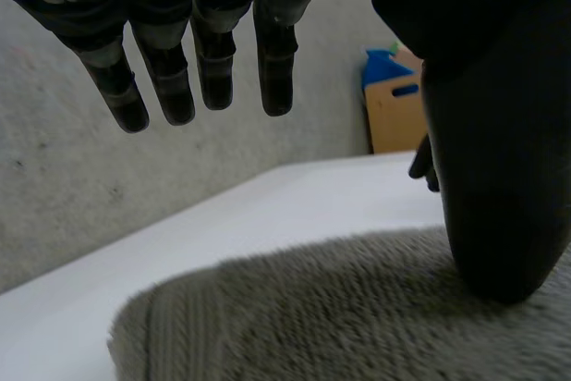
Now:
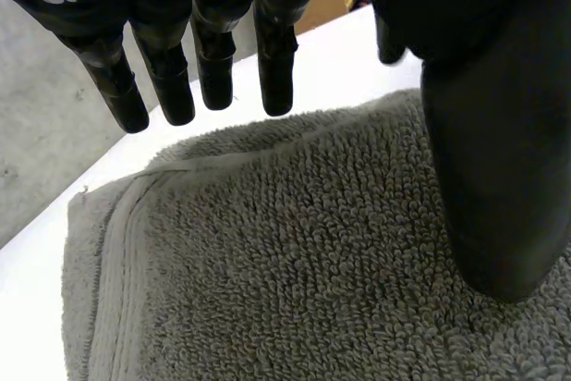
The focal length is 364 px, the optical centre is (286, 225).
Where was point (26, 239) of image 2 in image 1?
[106, 257]
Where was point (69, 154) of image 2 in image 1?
[171, 193]
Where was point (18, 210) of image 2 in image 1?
[108, 228]
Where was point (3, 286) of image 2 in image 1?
[73, 296]
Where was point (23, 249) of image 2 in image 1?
[101, 266]
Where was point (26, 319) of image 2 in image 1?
[91, 341]
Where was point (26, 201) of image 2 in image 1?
[118, 222]
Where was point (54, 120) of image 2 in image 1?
[171, 159]
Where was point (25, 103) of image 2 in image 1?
[156, 138]
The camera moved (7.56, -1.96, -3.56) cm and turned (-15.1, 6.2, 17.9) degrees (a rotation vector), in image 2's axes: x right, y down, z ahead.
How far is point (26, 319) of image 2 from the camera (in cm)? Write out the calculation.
In image 1: (91, 341)
Lens distortion: small
Corrected for the turn = (91, 341) rotated by (15.1, -6.2, -17.9) degrees = (85, 305)
Disparity in x = 85 − 26 = 59 px
Pixels from centre = 85 − 286 = -201 px
Depth = (focal length × move right − pixels from centre × move ahead) / disparity = (364 × 7.56 − (-201) × (-3.56)) / 59 = (2751.84 − 715.56) / 59 = 2036.28 / 59 = 34.5 cm
